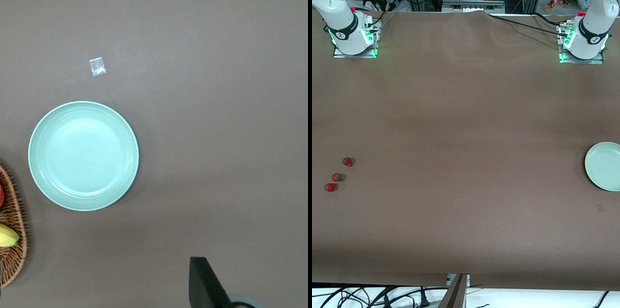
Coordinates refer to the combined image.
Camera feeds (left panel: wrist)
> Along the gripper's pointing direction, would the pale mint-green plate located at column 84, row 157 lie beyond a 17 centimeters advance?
Yes.
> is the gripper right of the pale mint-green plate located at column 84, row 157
Yes.
